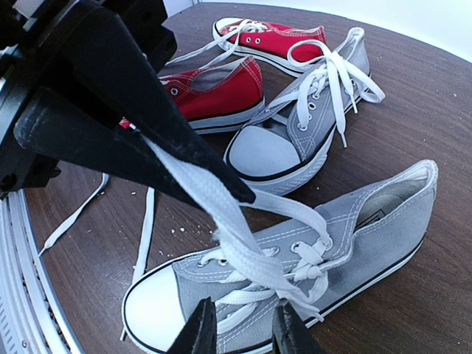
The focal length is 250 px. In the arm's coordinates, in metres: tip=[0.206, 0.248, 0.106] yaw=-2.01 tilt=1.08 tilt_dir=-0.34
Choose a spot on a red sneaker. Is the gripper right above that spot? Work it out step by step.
Red sneaker: pixel (218, 97)
Going straight down, the gripper lands at: (262, 319)
Offset right in the image ~ -0.034 m
Offset up in the image ~ 0.220 m
Image right, in the arm's axes = (cos(yaw), sin(yaw)) = (cos(-2.01), sin(-2.01)) = (-0.425, -0.905)
Image up, in the arm's axes = (-sin(yaw), cos(yaw)) = (0.905, -0.425)
Move = offset right * image right + offset up * image up = -0.034 * (-0.425, -0.905) + 0.220 * (0.905, -0.425) = (0.214, -0.063) m
Target = tip + move = (0.206, 0.248) + (0.214, -0.063) = (0.420, 0.185) m
Distance to move = sqrt(0.214**2 + (-0.063)**2) = 0.223 m
Lined up (within 0.02 m)? 0.223 >= 0.02, so no
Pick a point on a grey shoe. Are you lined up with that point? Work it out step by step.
Grey shoe: pixel (277, 151)
Going straight down, the gripper lands at: (262, 319)
Offset right in the image ~ 0.022 m
Offset up in the image ~ 0.131 m
Image right, in the arm's axes = (cos(yaw), sin(yaw)) = (cos(-2.01), sin(-2.01)) = (-0.425, -0.905)
Image up, in the arm's axes = (-sin(yaw), cos(yaw)) = (0.905, -0.425)
Move = offset right * image right + offset up * image up = 0.022 * (-0.425, -0.905) + 0.131 * (0.905, -0.425) = (0.109, -0.076) m
Target = tip + move = (0.206, 0.248) + (0.109, -0.076) = (0.315, 0.172) m
Distance to move = sqrt(0.109**2 + (-0.076)**2) = 0.133 m
Lined up (within 0.02 m)? 0.133 >= 0.02, so no
